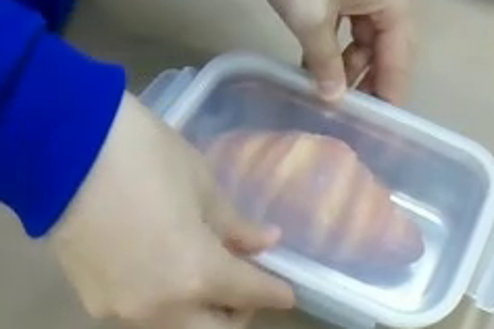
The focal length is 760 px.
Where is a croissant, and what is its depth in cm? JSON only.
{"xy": [299, 182], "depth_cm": 42.9}
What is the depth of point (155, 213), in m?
0.317
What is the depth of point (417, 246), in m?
0.439
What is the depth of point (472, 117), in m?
0.523
